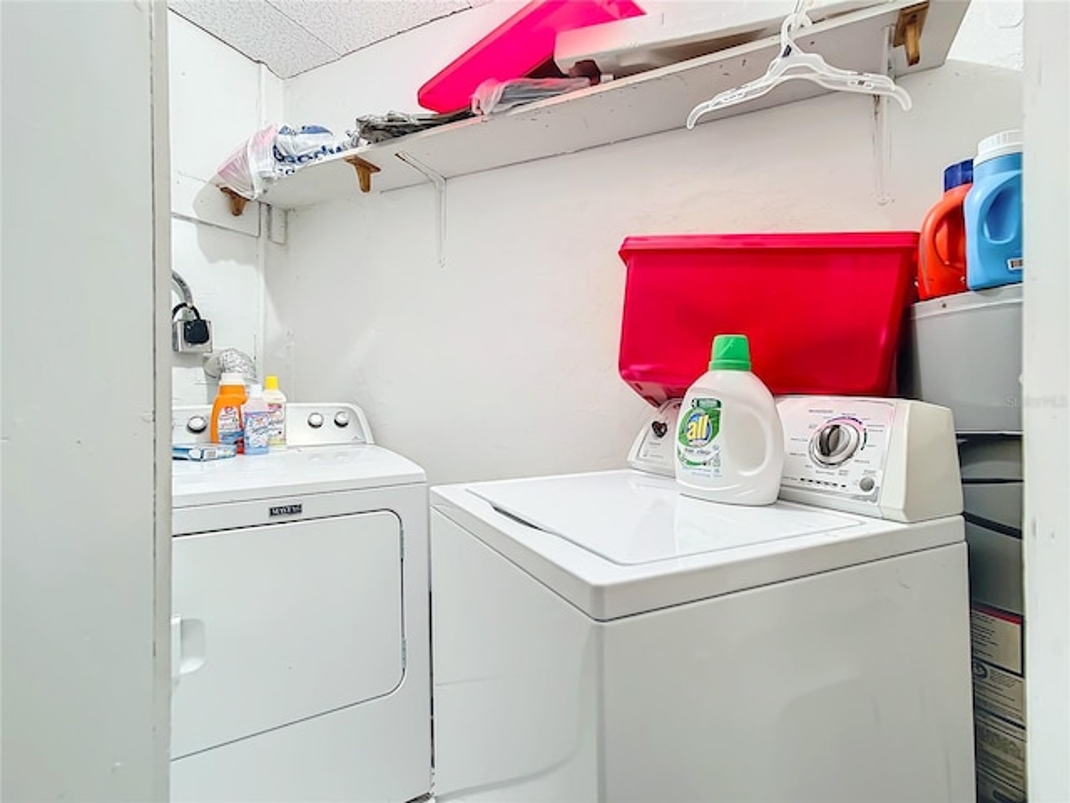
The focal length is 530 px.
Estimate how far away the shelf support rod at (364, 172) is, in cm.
174.3
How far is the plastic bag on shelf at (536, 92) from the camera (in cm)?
136.9
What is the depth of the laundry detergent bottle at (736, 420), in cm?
86.3
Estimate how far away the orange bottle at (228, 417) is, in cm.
169.6
